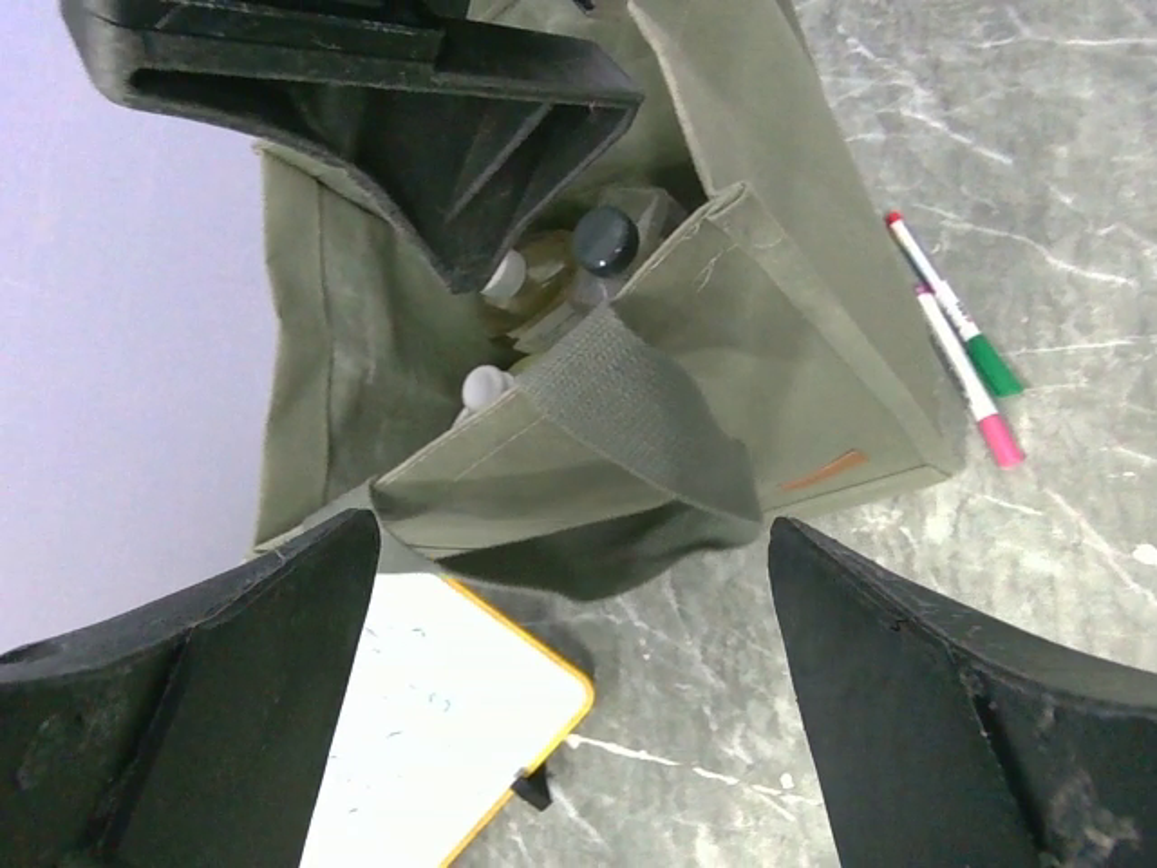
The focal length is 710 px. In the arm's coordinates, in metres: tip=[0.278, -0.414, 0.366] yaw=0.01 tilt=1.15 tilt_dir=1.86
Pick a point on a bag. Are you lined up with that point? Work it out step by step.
Bag: at (749, 387)
Where the gripper would land, going straight down: (878, 564)
Offset right in the image: about -0.015 m
Offset up in the image: about 0.071 m
Image right, in the arm's axes = (cos(yaw), sin(yaw)) = (cos(0.01), sin(0.01)) = (1.000, 0.010)
Image up, in the arm's axes = (-sin(yaw), cos(yaw)) = (-0.010, 1.000)
Move = offset right * image right + offset up * image up = -0.015 * (1.000, 0.010) + 0.071 * (-0.010, 1.000) = (-0.016, 0.071) m
Target = tip + move = (0.278, -0.414) + (-0.016, 0.071) = (0.262, -0.343) m
Distance to move = sqrt((-0.016)^2 + 0.071^2) = 0.073 m
Lined up (within 0.02 m)? 0.073 >= 0.02, so no
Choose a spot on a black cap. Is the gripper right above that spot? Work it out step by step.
Black cap: at (604, 243)
Where the gripper would land, going straight down: (878, 564)
Offset right in the image: about -0.090 m
Offset up in the image: about 0.162 m
Image right, in the arm's axes = (cos(yaw), sin(yaw)) = (cos(0.01), sin(0.01)) = (1.000, 0.010)
Image up, in the arm's axes = (-sin(yaw), cos(yaw)) = (-0.010, 1.000)
Move = offset right * image right + offset up * image up = -0.090 * (1.000, 0.010) + 0.162 * (-0.010, 1.000) = (-0.092, 0.161) m
Target = tip + move = (0.278, -0.414) + (-0.092, 0.161) = (0.186, -0.253) m
Distance to move = sqrt((-0.092)^2 + 0.161^2) = 0.185 m
Lined up (within 0.02 m)? 0.185 >= 0.02, so no
